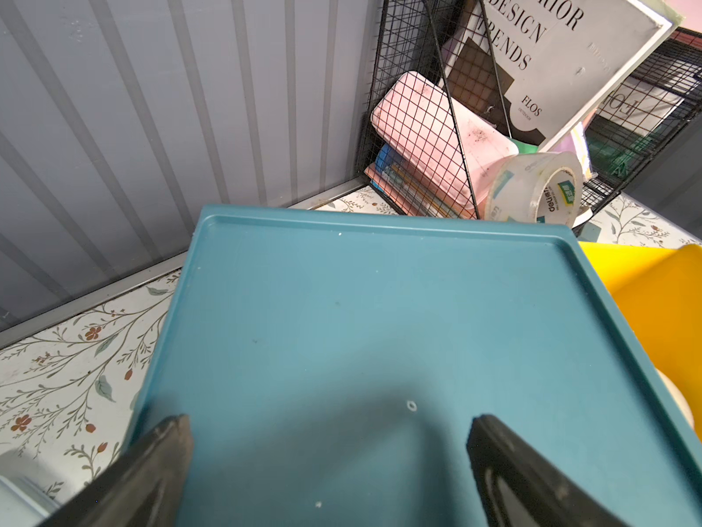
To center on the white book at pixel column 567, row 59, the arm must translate right.
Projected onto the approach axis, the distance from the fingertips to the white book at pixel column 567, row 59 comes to 0.28 m.
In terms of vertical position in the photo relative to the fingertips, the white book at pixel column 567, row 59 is further up.
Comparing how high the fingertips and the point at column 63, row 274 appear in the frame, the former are lower.
